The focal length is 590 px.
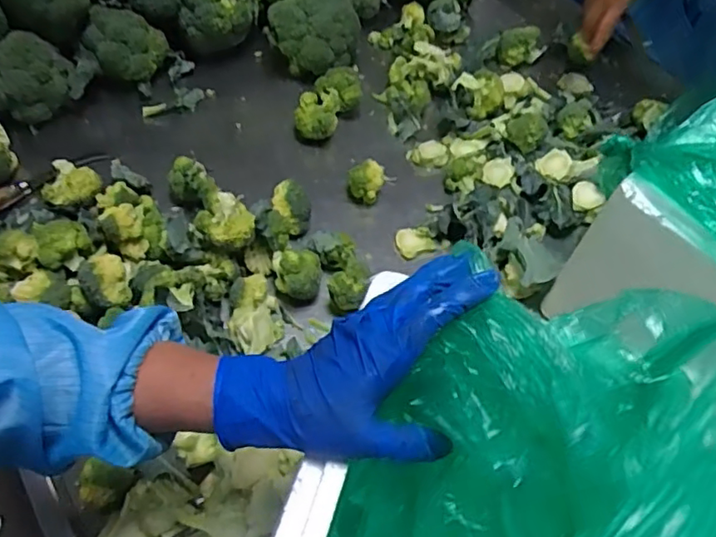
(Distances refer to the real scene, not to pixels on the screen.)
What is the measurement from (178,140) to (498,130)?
0.486 meters

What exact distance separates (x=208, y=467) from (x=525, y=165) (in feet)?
2.002

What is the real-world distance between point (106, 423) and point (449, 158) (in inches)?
26.38

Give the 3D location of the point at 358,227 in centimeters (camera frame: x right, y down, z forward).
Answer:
(0.0, -5.6, 81.4)

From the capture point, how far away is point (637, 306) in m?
0.406

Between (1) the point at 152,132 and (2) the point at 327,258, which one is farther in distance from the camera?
(1) the point at 152,132

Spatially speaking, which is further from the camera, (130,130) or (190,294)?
(130,130)

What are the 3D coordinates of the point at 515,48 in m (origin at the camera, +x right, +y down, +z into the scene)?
(0.257, -0.361, 0.989)

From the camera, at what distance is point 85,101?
86.6cm

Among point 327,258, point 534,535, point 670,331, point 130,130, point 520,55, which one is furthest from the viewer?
point 520,55

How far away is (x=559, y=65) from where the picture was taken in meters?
1.082

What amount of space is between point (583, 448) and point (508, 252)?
0.456 metres

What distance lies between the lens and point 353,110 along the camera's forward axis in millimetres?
933

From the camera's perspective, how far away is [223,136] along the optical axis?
896mm

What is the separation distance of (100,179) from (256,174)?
0.215m

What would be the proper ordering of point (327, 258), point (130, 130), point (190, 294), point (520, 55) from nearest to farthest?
point (190, 294)
point (327, 258)
point (130, 130)
point (520, 55)

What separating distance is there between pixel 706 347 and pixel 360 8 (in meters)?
0.857

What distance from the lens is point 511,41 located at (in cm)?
98.4

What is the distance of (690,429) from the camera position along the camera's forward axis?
1.157 ft

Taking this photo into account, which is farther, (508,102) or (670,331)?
(508,102)

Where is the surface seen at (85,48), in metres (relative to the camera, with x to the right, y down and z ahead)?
(-0.406, -0.327, 0.871)

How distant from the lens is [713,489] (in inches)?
13.12

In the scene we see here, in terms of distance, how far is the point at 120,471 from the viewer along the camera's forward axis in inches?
21.75
